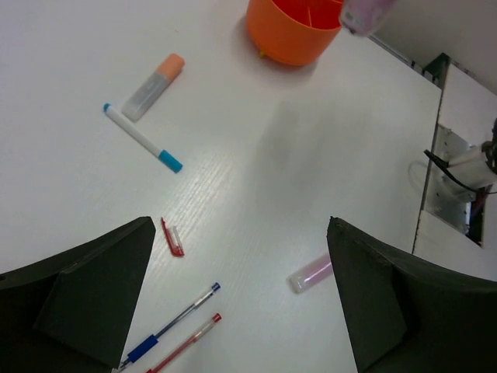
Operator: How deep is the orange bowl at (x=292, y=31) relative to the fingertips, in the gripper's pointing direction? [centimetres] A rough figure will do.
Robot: 36
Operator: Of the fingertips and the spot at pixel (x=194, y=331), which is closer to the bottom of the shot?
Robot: the spot at pixel (x=194, y=331)
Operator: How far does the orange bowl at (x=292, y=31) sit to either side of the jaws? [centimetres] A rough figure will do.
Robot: 7 to the right
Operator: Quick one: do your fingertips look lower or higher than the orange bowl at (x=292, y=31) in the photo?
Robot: lower
